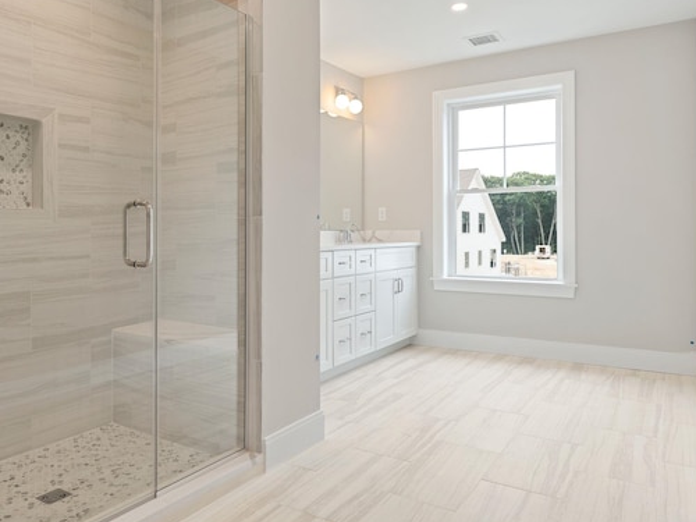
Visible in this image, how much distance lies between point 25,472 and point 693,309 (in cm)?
411

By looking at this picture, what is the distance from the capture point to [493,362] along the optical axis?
4274 mm

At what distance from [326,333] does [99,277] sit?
1.70 m

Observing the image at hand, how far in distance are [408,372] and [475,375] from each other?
1.49 ft

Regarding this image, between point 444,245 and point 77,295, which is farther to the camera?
point 444,245

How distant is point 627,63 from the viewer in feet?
13.4

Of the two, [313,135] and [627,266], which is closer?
[313,135]

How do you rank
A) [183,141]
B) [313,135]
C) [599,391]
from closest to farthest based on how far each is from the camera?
[183,141] → [313,135] → [599,391]

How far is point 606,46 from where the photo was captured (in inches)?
163

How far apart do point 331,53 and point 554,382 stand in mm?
2953

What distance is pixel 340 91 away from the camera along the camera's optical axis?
4.71 metres

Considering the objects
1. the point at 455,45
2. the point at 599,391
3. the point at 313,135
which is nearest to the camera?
the point at 313,135

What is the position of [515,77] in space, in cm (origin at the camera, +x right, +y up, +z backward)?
(132, 145, -444)

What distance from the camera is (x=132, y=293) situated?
210 cm

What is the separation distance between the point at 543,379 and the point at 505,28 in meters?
2.44

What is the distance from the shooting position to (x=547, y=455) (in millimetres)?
2514

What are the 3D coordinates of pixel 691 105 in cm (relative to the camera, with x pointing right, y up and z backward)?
(232, 106, -389)

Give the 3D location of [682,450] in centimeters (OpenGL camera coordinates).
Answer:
(151, -85, -261)

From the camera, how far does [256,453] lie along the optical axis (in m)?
2.24

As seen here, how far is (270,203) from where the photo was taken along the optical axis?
90.9 inches

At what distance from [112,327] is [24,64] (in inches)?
44.9

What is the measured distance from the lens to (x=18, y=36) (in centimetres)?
214

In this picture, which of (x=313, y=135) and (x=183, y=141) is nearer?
(x=183, y=141)
